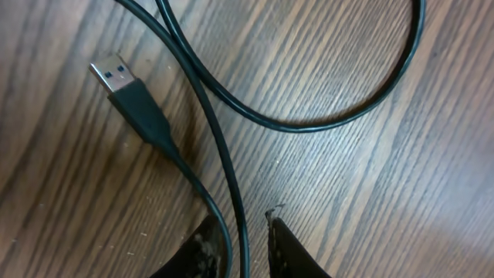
### With 1.6 centimetres more along my pointing direction, would I still be short of the black USB-A plug located at (x=131, y=99)?
yep

### How far should you strafe to line up with the black USB-A plug located at (x=131, y=99)?
left by 4.8 centimetres

### Robot, how far up or down in your own frame do you need to shift to line up with the black USB-A plug located at (x=131, y=99)?
up by 4.1 centimetres

